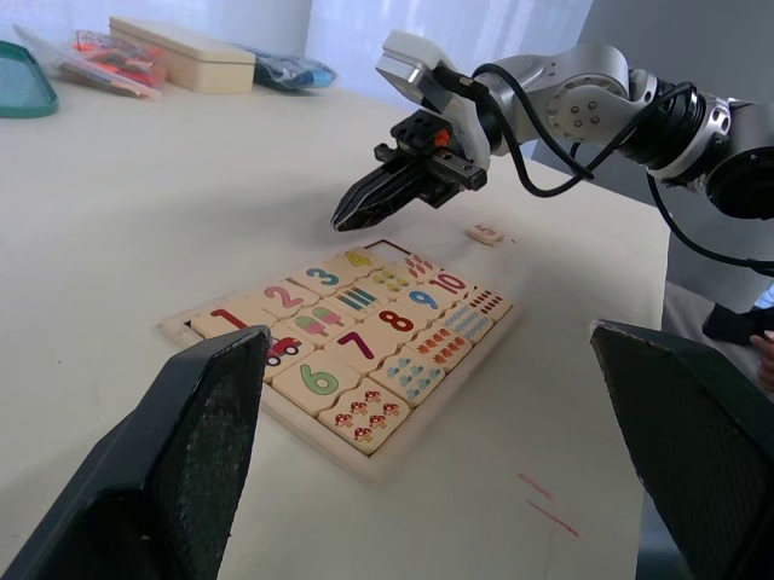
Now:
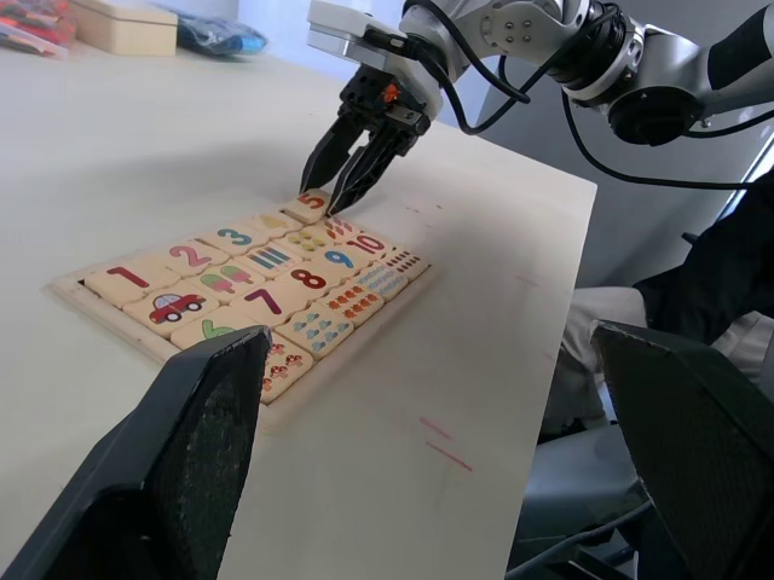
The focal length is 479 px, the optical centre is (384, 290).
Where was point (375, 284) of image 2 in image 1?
[461, 326]
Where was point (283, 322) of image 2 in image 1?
[376, 367]
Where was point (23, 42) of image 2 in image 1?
[123, 87]
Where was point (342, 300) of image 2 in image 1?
[431, 344]
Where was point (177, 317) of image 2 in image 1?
[276, 361]
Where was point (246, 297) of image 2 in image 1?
[338, 341]
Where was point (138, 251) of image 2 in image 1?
[235, 292]
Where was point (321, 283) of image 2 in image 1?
[408, 325]
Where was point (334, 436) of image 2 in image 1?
[436, 493]
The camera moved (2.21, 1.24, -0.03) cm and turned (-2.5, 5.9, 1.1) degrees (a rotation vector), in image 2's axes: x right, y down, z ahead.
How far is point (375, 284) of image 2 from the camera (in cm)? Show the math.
In image 1: (461, 326)
Lens distortion: small
Corrected for the turn = (461, 326) rotated by (2.5, -5.9, -1.1) degrees = (411, 304)
Shift in x = 411 - 375 = 36 px
Pixels from centre = 411 - 384 = 27 px
Depth = (focal length * move right - pixels from centre * move ahead) / shift = (479 * 2.21 - 27 * (-0.03)) / 36 = (1058.59 - (-0.81)) / 36 = 1059.4 / 36 = 29.4 cm
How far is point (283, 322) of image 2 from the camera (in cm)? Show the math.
In image 1: (376, 367)
Lens distortion: small
Corrected for the turn = (376, 367) rotated by (2.5, -5.9, -1.1) degrees = (328, 347)
Shift in x = 328 - 283 = 45 px
Pixels from centre = 328 - 384 = -56 px
Depth = (focal length * move right - pixels from centre * move ahead) / shift = (479 * 2.21 - (-56) * (-0.03)) / 45 = (1058.59 - 1.68) / 45 = 1056.91 / 45 = 23.5 cm
